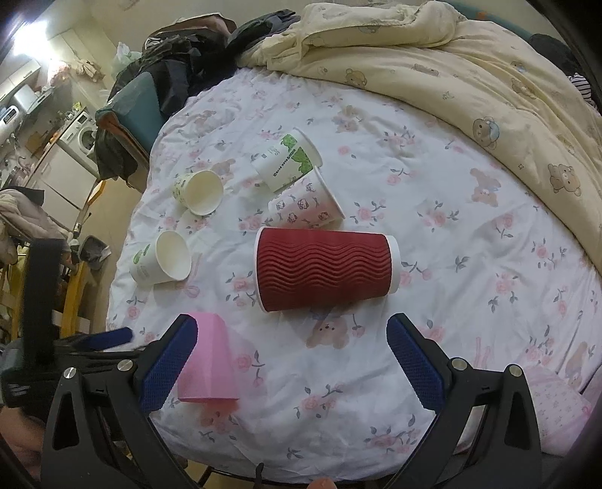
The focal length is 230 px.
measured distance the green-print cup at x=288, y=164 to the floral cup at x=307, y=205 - 84 mm
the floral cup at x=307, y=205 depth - 239 mm
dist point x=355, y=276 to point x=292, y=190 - 117 mm
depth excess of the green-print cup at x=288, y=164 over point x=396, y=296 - 70 mm
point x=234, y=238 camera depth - 311 mm
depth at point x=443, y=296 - 198 mm
